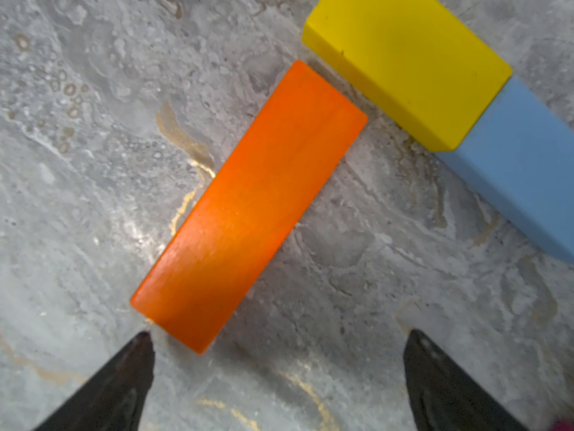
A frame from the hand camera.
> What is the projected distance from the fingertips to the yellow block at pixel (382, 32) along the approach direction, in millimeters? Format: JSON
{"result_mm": 36}
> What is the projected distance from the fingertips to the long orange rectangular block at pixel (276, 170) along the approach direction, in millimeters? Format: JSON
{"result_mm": 21}
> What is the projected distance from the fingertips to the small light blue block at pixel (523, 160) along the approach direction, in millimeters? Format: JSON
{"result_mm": 24}
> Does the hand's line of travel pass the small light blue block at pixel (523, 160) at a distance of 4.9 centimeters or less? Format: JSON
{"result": false}
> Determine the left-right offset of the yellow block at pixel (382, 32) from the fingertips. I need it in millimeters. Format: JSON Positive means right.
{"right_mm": 30}
